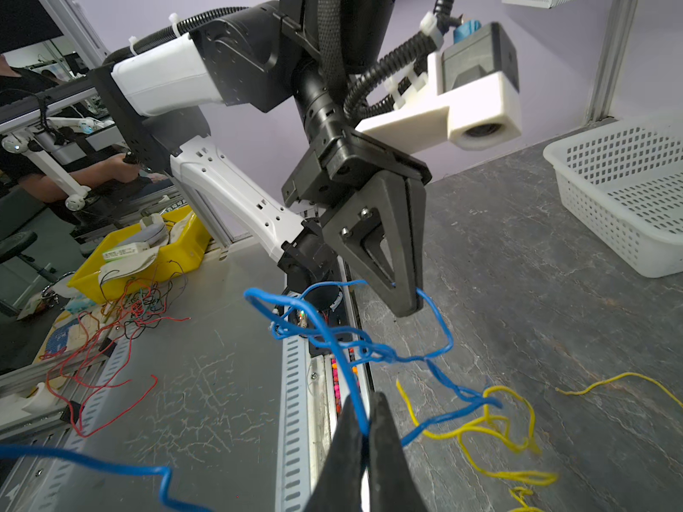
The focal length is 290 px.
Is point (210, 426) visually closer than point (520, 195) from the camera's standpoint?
Yes

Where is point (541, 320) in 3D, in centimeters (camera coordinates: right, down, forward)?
(27.9, 8.3, 38.1)

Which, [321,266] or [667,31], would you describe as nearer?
[321,266]

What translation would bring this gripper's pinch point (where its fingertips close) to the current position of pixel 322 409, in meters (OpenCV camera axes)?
(-0.029, 0.150, 0.309)

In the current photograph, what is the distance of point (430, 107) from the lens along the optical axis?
14.8cm

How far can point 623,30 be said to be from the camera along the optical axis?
57.2 centimetres

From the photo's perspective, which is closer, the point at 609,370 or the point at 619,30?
the point at 609,370

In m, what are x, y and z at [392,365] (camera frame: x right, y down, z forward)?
(0.076, 0.146, 0.413)

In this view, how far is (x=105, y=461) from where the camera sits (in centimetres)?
46.3

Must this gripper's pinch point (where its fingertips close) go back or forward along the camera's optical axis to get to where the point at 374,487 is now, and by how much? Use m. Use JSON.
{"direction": "back", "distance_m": 0.032}

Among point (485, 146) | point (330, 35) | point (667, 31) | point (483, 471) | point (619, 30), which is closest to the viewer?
point (485, 146)

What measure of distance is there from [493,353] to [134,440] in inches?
21.38

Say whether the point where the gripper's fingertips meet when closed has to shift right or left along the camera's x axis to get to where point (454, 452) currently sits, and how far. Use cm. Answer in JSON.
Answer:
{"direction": "right", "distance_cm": 12.2}

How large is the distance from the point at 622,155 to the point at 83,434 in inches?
39.82

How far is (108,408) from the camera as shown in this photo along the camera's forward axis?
52.8cm

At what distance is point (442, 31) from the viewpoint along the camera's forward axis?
0.480 ft

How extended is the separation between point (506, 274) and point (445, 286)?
3.90 inches

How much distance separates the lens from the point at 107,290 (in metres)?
0.686

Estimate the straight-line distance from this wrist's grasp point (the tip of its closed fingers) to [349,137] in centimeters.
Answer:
13.2

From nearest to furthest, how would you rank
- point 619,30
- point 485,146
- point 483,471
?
1. point 485,146
2. point 483,471
3. point 619,30

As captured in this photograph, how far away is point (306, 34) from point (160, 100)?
0.212 m

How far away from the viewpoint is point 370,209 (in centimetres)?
17.7

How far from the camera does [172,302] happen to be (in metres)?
0.682

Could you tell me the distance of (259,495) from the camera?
0.362 m

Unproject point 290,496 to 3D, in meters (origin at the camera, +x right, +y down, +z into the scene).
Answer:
(-0.057, 0.262, 0.350)

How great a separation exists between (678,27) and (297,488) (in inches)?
38.59

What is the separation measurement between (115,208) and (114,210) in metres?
0.012
